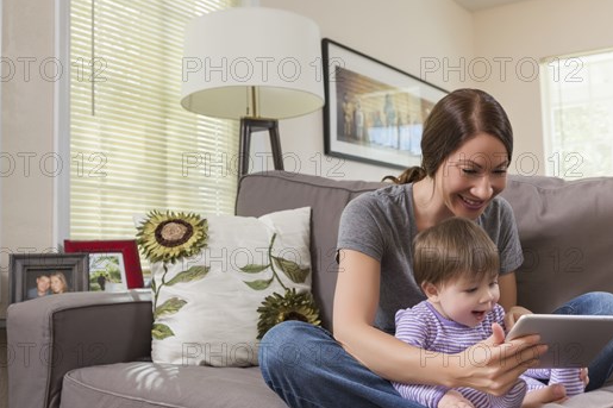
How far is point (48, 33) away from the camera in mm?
2569

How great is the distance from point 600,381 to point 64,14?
6.68 feet

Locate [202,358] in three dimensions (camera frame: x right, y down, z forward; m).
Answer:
(-0.25, 0.37, 1.88)

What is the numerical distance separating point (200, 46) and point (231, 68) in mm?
149

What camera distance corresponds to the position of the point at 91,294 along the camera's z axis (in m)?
1.94

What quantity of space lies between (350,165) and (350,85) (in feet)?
1.43

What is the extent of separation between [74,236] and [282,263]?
3.20 ft

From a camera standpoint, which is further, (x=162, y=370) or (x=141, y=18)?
(x=141, y=18)

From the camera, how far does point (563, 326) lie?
3.99 feet

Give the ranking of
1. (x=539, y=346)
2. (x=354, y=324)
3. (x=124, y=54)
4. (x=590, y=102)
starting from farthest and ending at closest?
1. (x=590, y=102)
2. (x=124, y=54)
3. (x=354, y=324)
4. (x=539, y=346)

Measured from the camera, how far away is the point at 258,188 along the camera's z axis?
2.29 m

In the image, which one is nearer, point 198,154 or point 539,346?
point 539,346

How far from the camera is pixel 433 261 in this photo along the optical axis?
1435 mm

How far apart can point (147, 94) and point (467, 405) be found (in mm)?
2133

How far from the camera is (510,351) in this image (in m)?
1.25

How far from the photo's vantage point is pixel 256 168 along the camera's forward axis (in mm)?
3485

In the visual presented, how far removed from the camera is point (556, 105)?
560 centimetres

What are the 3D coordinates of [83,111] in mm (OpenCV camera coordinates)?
(-790, -330, 2767)

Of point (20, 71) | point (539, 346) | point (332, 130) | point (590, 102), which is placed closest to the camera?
point (539, 346)

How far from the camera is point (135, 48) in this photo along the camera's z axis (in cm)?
304

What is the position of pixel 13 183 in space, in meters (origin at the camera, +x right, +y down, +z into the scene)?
(-0.90, -0.06, 2.40)

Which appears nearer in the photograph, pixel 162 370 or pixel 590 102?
pixel 162 370

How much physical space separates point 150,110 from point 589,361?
214cm
